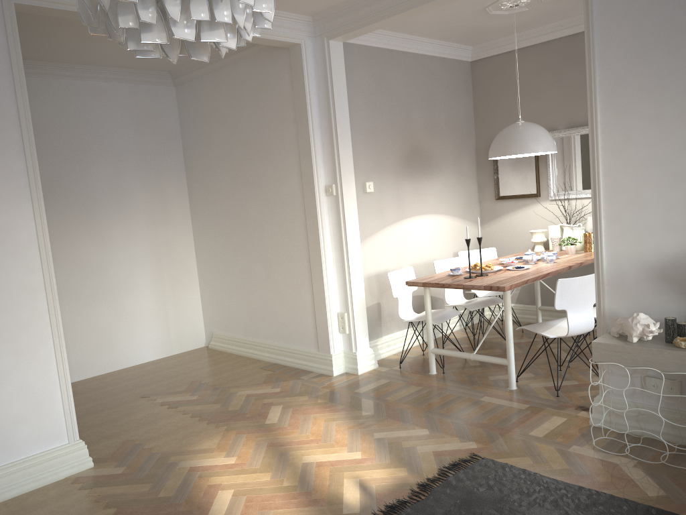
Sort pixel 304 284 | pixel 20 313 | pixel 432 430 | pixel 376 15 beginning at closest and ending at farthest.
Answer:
pixel 20 313 < pixel 432 430 < pixel 376 15 < pixel 304 284

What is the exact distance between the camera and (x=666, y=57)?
2893 millimetres

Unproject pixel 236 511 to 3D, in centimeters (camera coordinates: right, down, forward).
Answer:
(-50, 116, 281)

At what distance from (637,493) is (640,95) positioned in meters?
1.92

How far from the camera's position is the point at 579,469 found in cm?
292

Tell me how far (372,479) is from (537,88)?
4.14 metres

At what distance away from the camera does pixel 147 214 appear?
5.79 meters

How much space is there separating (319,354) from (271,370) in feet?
1.66

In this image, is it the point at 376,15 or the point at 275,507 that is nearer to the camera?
the point at 275,507

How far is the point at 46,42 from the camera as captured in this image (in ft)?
14.8

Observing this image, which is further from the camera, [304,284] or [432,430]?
[304,284]

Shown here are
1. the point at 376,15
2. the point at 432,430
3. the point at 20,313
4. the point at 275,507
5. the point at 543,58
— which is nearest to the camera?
the point at 275,507

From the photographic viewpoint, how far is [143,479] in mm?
3249

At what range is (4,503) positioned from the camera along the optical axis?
3114 mm

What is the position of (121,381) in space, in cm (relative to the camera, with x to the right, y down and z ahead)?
(-194, 101, 521)

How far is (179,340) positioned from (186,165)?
178 centimetres

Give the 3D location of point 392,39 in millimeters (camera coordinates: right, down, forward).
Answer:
(435, -1982, 5176)

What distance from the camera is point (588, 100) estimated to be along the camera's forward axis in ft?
10.5

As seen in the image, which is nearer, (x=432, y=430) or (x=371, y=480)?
(x=371, y=480)

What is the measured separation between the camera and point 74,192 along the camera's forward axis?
531 centimetres

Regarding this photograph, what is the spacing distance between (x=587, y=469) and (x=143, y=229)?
4.45 meters

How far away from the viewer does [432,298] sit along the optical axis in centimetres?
572

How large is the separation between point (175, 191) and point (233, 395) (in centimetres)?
243
